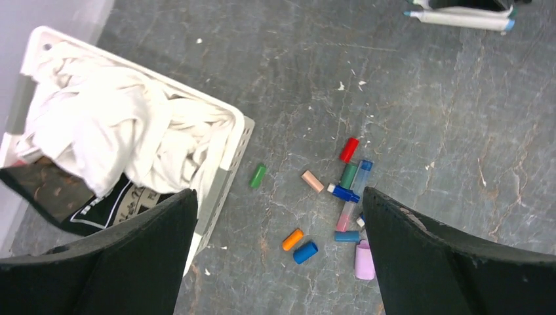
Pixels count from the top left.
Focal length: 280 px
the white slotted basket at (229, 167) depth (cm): 30.2
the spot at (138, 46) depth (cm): 40.5
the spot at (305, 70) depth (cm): 35.9
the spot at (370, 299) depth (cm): 36.0
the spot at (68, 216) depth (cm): 32.0
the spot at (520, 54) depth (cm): 31.0
